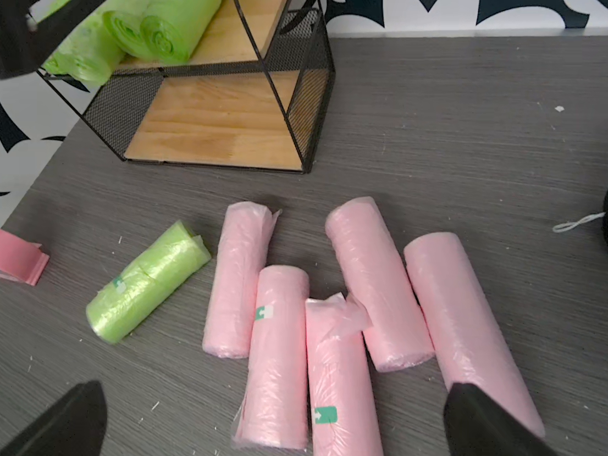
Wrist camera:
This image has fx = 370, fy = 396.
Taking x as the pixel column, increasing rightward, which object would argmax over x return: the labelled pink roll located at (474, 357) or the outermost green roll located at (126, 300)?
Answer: The labelled pink roll.
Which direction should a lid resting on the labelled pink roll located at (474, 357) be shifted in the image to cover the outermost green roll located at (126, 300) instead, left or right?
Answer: Left.
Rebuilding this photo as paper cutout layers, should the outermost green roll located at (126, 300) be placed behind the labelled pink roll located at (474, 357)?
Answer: Yes.
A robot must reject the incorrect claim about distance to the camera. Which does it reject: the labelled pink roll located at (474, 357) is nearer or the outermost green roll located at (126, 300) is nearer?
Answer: The outermost green roll is nearer.
